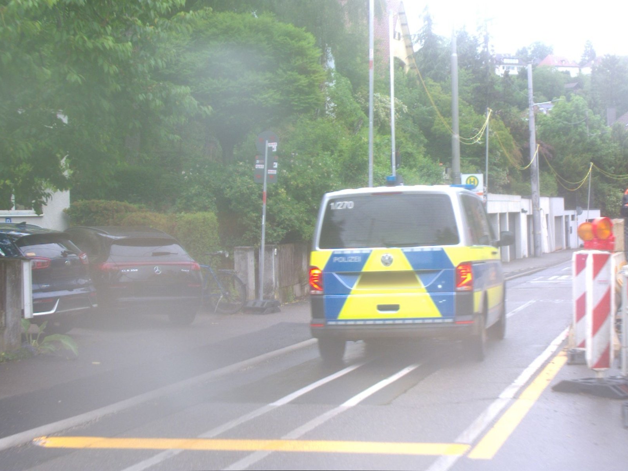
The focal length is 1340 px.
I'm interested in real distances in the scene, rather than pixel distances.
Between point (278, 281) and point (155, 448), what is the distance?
15.3 metres

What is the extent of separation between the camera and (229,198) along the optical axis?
25.9 meters

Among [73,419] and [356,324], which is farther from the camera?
[356,324]

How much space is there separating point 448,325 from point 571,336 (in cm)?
472

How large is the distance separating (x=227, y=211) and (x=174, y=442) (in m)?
15.6

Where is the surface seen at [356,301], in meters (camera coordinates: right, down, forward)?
(0.44, 0.67, 13.92)

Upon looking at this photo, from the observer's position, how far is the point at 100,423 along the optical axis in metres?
10.8

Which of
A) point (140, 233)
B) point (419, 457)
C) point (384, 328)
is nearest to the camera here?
point (419, 457)

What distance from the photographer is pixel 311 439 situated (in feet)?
32.0

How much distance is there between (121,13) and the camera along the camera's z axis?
45.5 feet

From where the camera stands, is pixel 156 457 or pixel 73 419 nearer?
pixel 156 457

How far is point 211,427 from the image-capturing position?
1039 cm

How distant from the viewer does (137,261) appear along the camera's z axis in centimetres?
1916

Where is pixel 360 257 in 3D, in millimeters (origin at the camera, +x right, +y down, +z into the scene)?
(485, 227, 13918)

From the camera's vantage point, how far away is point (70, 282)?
1734 centimetres

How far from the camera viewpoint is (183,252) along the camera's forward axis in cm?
1930

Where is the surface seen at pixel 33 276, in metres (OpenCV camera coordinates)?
(-3.15, 0.46, 15.02)

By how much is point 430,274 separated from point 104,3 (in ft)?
14.1

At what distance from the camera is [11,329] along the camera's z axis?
14.6m

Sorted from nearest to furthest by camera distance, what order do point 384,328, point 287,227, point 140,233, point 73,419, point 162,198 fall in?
point 73,419 → point 384,328 → point 140,233 → point 287,227 → point 162,198

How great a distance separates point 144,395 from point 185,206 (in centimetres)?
1312

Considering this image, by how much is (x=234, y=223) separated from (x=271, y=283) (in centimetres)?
374
